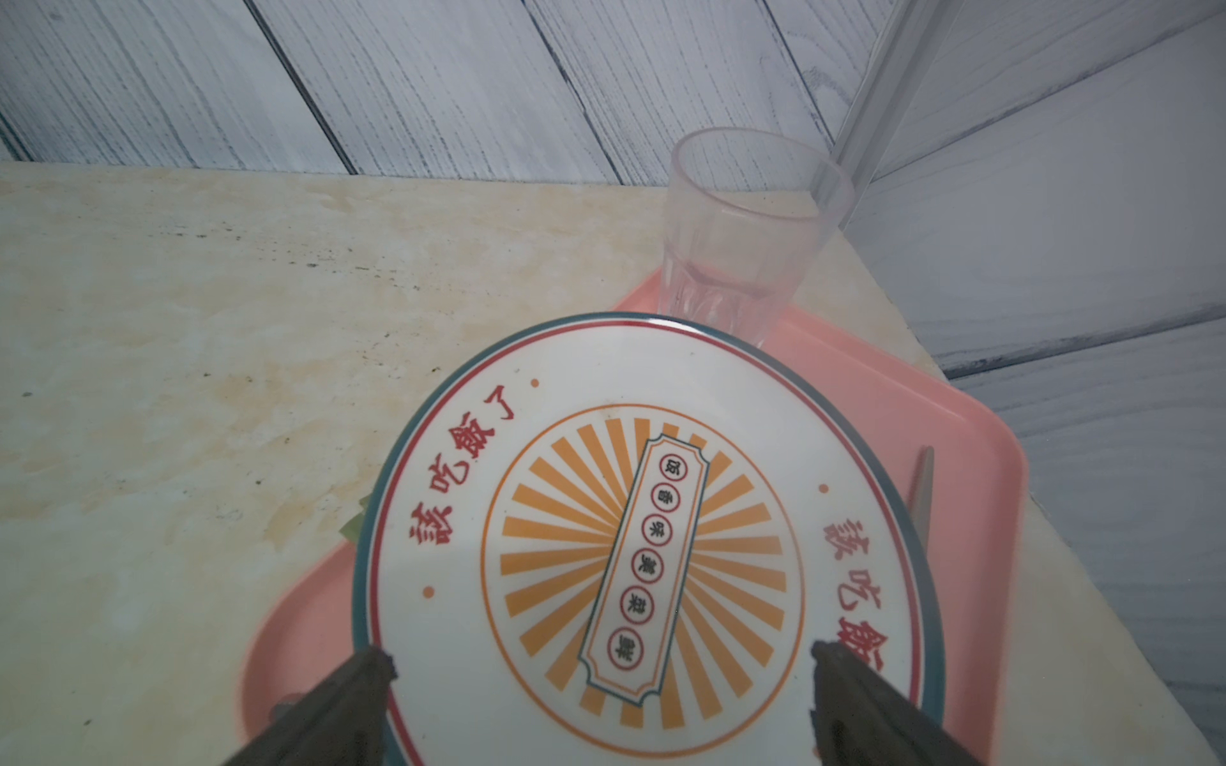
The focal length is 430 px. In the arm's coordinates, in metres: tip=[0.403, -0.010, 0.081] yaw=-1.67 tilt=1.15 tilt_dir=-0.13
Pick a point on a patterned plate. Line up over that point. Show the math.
Patterned plate: pixel (636, 519)
Going straight down, the gripper lands at: (591, 692)
Gap right in the image ≈ 0.016 m
Gap up in the image ≈ 0.055 m
Image right, in the arm's axes = (cos(yaw), sin(yaw)) = (cos(-1.67), sin(-1.67)) = (-0.099, -0.995)
Image up, in the arm's axes = (-sin(yaw), cos(yaw)) = (0.995, -0.099)
Move = gap right · image right + gap up · image up = 0.016 · (-0.099, -0.995) + 0.055 · (0.995, -0.099) = (0.053, -0.021) m
Target = tip + move = (0.403, -0.010) + (0.053, -0.021) = (0.456, -0.031) m
Distance to move = √(0.053² + (-0.021)²) = 0.057 m
Already lined up (within 0.02 m)? 0.057 ≥ 0.02, so no
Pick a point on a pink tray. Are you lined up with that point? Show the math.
Pink tray: pixel (904, 410)
Going straight down, the gripper lands at: (591, 692)
Gap right in the image ≈ 0.173 m
Gap up in the image ≈ 0.132 m
Image right, in the arm's axes = (cos(yaw), sin(yaw)) = (cos(-1.67), sin(-1.67)) = (-0.099, -0.995)
Image up, in the arm's axes = (-sin(yaw), cos(yaw)) = (0.995, -0.099)
Move = gap right · image right + gap up · image up = 0.173 · (-0.099, -0.995) + 0.132 · (0.995, -0.099) = (0.114, -0.185) m
Target = tip + move = (0.403, -0.010) + (0.114, -0.185) = (0.517, -0.195) m
Distance to move = √(0.114² + (-0.185)²) = 0.217 m
Lined up (within 0.02 m)? 0.217 ≥ 0.02, so no
